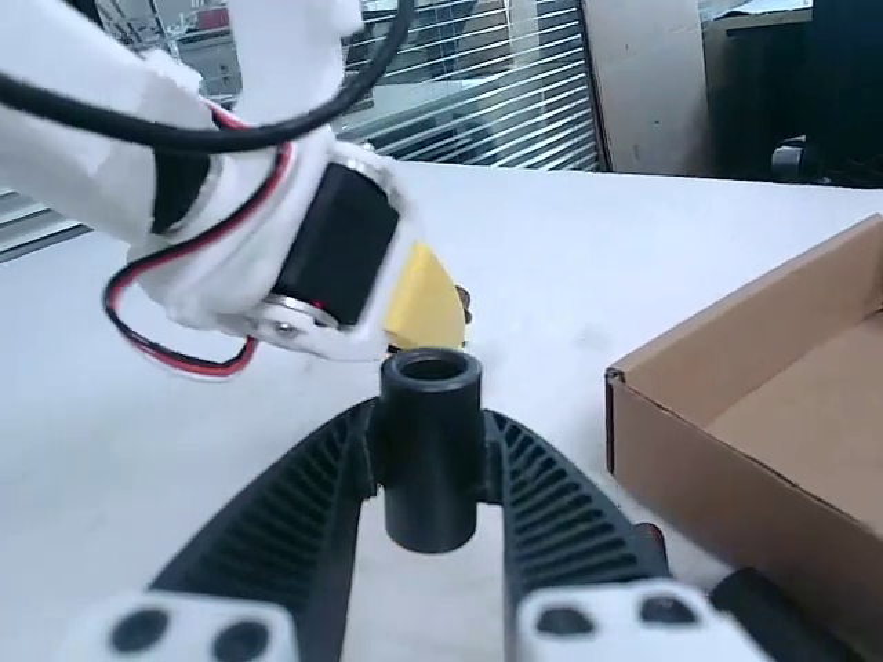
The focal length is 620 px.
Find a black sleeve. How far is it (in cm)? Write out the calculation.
Pixel: (429, 462)
Edge pixels: (428, 348), (428, 553)
Apparent size = 553 - 348 = 205 px
Actual size ~ 4.3 cm
Distance from the camera = focal length * actual size / apparent size = 620 * 4.3 / 205 = 13.0 cm
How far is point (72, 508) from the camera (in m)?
0.233
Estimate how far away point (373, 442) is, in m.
0.122
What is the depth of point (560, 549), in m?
0.090
